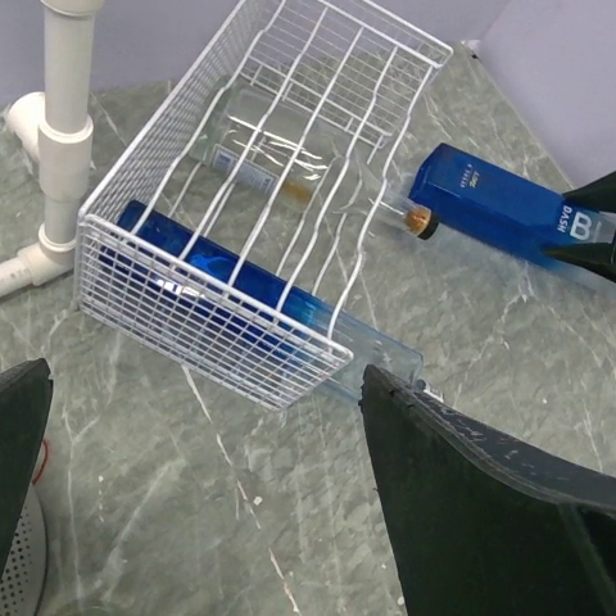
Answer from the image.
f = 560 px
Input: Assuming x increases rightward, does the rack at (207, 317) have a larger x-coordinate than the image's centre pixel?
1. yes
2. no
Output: 2. no
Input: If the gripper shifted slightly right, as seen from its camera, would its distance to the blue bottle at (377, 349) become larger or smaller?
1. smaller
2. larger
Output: 1. smaller
